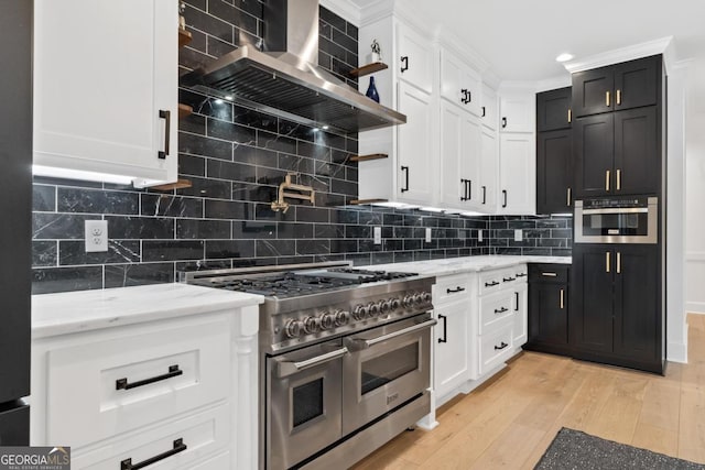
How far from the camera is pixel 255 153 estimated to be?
231 centimetres

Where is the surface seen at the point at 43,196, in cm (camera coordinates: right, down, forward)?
(-116, -14, 155)

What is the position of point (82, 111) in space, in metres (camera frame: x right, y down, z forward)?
(-0.90, -0.41, 1.36)

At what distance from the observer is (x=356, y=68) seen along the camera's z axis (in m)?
2.89

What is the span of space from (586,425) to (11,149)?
10.1ft

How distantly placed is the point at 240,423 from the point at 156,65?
138 centimetres

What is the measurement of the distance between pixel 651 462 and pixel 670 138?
121 inches

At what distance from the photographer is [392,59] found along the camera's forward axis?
2811 mm

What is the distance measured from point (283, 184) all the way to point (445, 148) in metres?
1.59

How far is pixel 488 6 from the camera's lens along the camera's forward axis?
288cm

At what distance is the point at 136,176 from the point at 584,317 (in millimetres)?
3892

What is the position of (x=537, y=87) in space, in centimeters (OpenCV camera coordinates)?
(194, -156, 434)

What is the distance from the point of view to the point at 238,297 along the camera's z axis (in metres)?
1.50

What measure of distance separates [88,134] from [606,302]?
408cm

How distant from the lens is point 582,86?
12.7 feet

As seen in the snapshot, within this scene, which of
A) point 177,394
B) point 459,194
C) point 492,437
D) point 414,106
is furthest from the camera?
point 459,194

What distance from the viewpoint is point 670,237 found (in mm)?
3824

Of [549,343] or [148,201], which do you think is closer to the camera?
[148,201]

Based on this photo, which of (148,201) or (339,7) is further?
(339,7)

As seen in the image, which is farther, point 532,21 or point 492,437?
point 532,21

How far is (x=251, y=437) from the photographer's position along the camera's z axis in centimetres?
155

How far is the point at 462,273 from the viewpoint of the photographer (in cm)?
292

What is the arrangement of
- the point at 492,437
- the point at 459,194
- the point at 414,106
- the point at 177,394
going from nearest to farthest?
the point at 177,394, the point at 492,437, the point at 414,106, the point at 459,194
